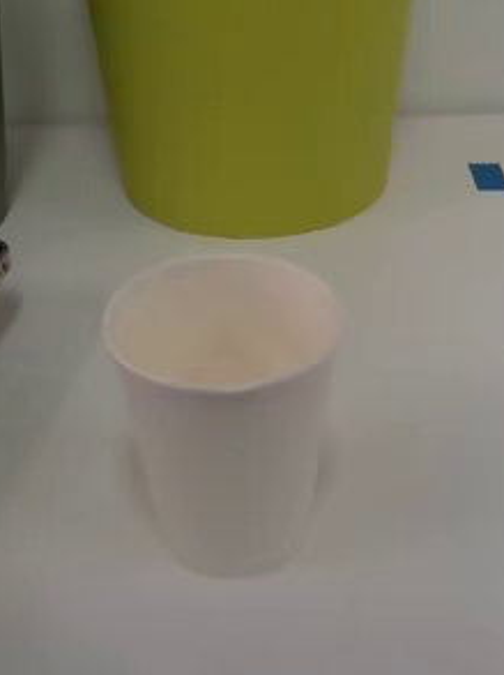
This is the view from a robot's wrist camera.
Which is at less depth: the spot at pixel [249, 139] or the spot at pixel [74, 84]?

the spot at pixel [249, 139]

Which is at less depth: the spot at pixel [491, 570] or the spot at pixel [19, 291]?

the spot at pixel [491, 570]

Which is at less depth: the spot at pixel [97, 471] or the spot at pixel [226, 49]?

the spot at pixel [97, 471]

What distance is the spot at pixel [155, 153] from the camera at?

46.3 cm

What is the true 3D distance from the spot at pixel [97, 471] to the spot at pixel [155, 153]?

19.1 cm

